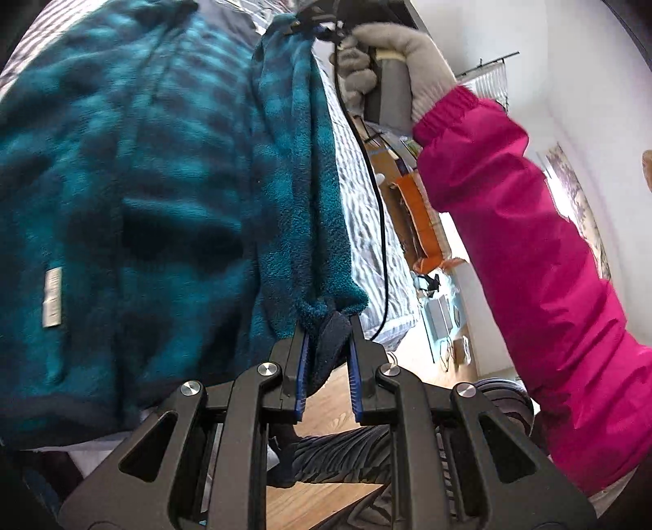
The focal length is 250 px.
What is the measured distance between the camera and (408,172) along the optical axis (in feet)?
6.143

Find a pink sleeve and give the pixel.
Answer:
[529, 244]

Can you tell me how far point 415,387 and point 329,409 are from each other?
762 mm

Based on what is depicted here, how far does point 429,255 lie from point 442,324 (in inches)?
21.65

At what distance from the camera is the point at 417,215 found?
174.8cm

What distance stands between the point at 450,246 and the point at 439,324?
0.601 meters

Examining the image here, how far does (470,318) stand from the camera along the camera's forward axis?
296.1 centimetres

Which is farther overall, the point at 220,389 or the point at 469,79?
the point at 469,79

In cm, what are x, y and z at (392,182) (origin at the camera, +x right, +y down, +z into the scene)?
(51.2, -61.0, 190.4)

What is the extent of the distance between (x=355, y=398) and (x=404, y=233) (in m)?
1.837

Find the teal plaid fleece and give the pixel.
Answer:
(142, 183)

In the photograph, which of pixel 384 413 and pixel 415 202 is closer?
pixel 384 413

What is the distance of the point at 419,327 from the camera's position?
1.551 meters

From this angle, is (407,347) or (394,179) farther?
(394,179)

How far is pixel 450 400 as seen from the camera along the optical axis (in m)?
0.066

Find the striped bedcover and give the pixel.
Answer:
[366, 212]

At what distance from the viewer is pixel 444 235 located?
162.1cm

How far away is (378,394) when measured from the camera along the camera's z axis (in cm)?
7.3

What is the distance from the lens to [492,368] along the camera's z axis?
275.6 centimetres

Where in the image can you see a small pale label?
(52, 296)

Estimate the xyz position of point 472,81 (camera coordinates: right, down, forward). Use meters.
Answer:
(1.265, -1.543, 1.515)
